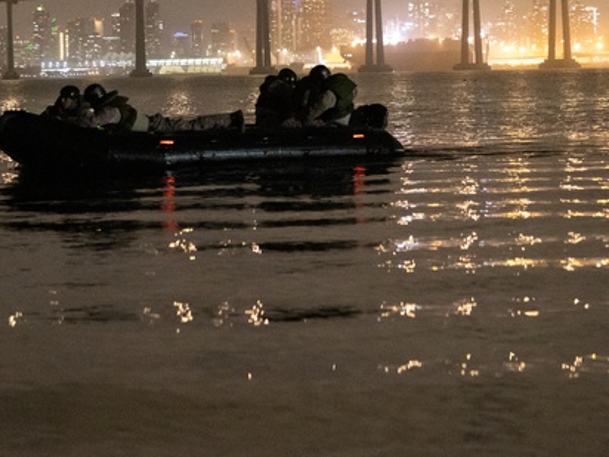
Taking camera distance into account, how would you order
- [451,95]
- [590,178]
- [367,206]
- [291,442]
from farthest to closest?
[451,95]
[590,178]
[367,206]
[291,442]

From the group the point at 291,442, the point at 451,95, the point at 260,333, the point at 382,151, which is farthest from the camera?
the point at 451,95

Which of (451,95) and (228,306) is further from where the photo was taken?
(451,95)

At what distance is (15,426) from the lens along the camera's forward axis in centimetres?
629

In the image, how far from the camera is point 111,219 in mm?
15112

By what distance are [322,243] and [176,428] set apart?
6.66 meters

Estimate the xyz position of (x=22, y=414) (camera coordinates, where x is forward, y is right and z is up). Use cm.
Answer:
(649, -130, -86)

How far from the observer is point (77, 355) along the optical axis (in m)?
7.77

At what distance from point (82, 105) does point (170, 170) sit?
177cm

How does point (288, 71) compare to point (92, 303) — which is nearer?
point (92, 303)

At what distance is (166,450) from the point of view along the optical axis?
5.90 metres

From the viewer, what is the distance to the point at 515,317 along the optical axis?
8.80 m

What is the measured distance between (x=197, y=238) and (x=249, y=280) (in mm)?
2823

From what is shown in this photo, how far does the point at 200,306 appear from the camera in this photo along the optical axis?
368 inches

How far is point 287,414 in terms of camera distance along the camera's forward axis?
6.46 metres

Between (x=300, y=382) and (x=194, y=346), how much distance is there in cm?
111

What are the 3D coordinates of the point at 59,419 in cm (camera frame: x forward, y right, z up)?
(641, -111, -87)

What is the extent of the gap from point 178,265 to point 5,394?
179 inches

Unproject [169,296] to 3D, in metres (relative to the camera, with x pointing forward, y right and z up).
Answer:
(9.82, -0.94, -0.47)

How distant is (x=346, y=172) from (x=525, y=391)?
1516 cm

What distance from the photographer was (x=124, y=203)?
17.0m

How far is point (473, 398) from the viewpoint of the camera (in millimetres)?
6704

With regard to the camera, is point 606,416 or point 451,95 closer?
point 606,416
